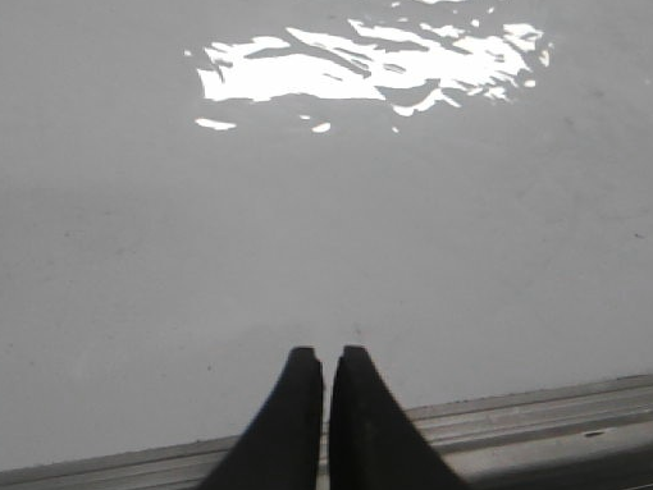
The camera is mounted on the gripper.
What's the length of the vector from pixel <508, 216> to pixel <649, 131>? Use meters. 0.055 meters
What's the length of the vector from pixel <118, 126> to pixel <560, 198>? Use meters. 0.127 meters
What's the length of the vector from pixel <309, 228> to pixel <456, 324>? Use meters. 0.048 meters
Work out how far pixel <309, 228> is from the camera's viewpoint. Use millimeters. 172 millimeters
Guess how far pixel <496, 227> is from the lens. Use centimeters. 18.1 centimeters
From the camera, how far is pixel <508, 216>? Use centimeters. 18.2 centimeters
